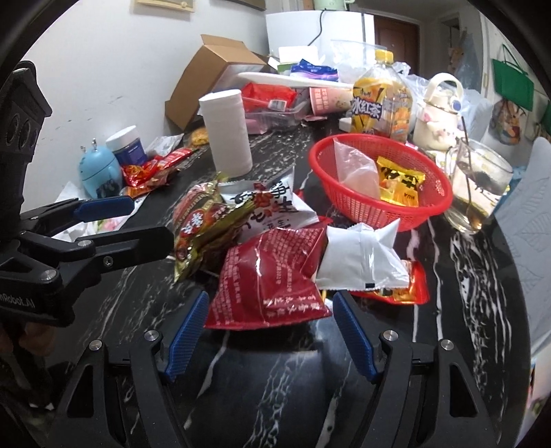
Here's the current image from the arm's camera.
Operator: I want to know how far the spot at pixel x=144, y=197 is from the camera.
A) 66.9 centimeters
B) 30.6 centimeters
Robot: B)
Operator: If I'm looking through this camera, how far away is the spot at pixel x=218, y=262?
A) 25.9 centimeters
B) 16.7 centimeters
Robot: B)
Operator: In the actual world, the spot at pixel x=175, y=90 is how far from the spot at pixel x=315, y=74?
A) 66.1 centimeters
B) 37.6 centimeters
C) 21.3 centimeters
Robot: B)
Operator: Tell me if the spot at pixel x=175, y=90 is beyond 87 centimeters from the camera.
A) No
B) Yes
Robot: A)
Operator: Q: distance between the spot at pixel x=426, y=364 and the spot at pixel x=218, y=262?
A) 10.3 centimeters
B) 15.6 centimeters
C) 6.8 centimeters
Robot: B)
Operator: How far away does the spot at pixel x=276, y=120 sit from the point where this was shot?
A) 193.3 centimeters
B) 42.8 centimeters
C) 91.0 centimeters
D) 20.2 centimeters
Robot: B)
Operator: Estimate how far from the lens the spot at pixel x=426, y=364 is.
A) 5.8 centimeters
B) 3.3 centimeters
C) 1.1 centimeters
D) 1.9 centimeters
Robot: A)
